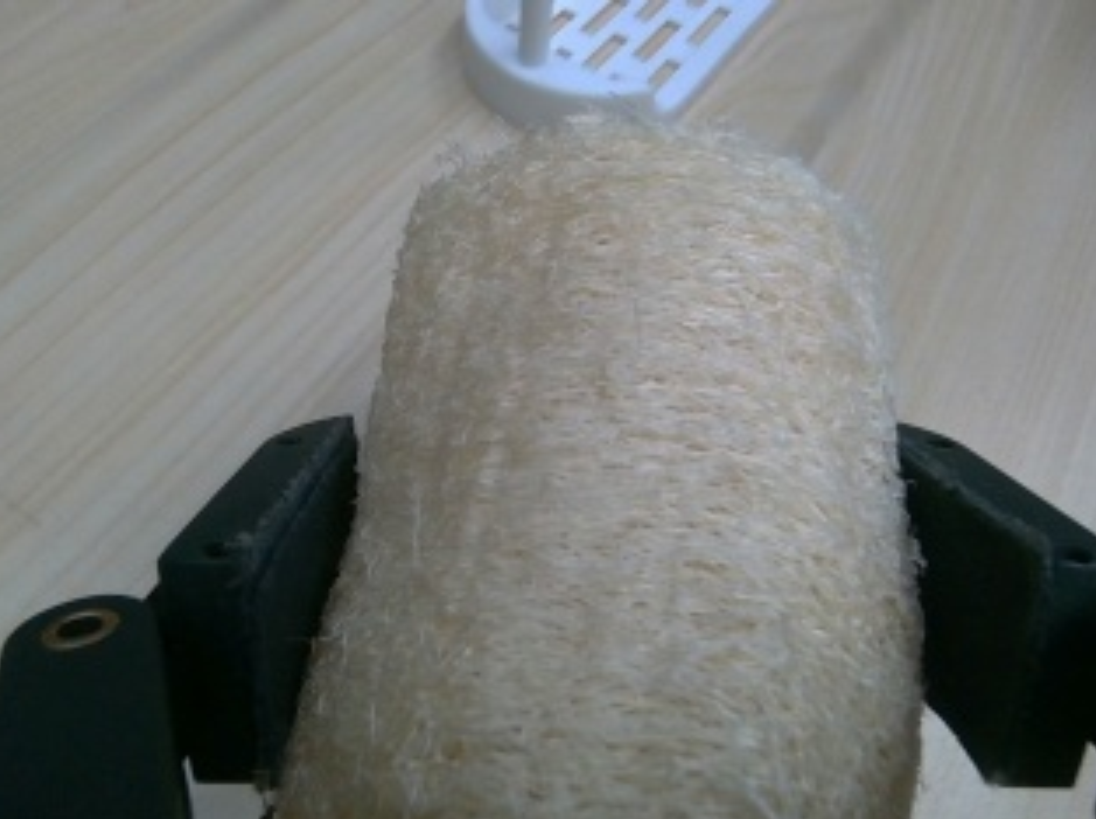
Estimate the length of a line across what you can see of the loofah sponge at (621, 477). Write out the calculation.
True size ≈ 5.5 cm
Edge pixels: (362, 477), (898, 477)
Size in pixels = 898 - 362 = 536 px
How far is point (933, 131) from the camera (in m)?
0.21
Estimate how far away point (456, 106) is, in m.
0.21
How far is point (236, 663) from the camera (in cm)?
6.5
